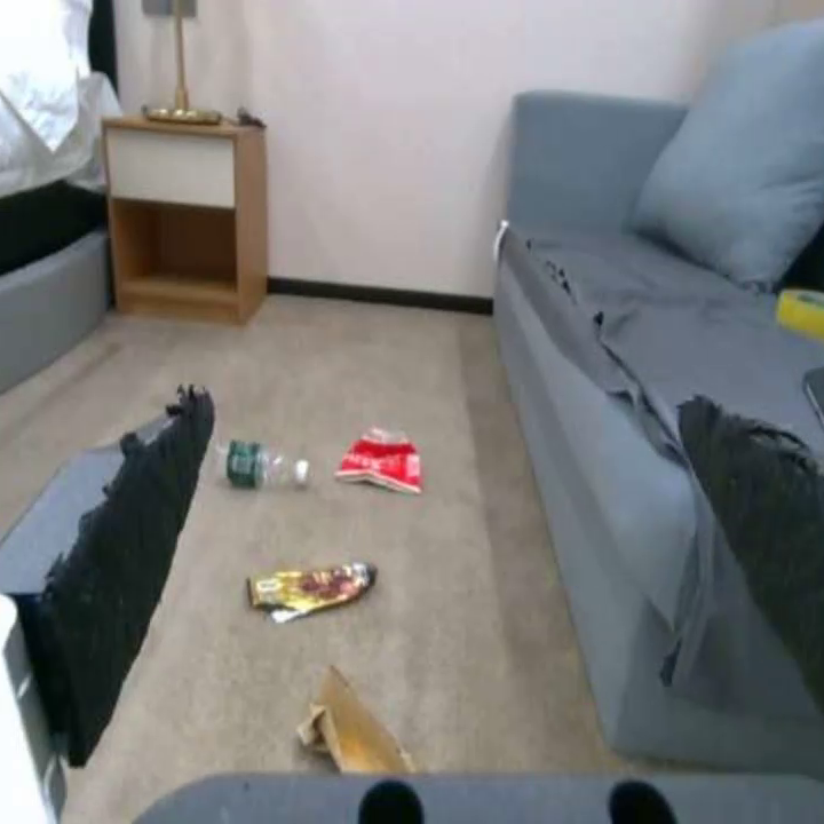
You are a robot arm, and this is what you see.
The red-and-white packet at pixel [383, 459], length end to end in cm? A rough figure will do. 15 centimeters.
how far away is the red-and-white packet at pixel [383, 459] from the camera in this shot
[cm] A rough figure will do. 113 centimeters.
